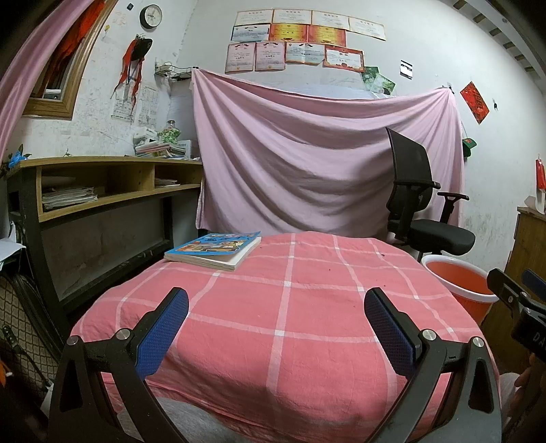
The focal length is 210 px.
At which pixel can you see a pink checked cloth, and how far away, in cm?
[290, 307], 24.1 cm

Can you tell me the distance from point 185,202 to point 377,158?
1286mm

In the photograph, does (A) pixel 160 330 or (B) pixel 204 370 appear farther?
(B) pixel 204 370

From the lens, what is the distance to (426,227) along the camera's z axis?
0.801 metres

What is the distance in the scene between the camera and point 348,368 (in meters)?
0.150

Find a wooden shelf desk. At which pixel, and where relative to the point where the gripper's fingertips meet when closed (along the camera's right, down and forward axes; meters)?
[113,184], offset (-0.739, -0.246, 0.607)

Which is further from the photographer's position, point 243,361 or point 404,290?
point 404,290

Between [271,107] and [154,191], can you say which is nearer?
[154,191]

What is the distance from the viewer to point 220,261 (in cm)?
33.8

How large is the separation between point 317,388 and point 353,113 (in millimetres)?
1336

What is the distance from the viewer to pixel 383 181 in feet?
3.708

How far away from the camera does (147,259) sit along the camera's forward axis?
3.726ft

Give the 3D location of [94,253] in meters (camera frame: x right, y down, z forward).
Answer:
(-0.895, 0.116, 0.753)

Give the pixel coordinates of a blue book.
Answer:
(215, 249)

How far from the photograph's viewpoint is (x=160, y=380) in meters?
0.166

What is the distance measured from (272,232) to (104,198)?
2.997 ft

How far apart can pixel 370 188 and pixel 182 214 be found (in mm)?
1251

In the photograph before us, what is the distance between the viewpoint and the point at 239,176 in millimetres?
1183

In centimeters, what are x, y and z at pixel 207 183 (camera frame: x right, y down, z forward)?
(-38.0, -27.1, 114.5)

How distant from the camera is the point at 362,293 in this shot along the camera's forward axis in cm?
26.8
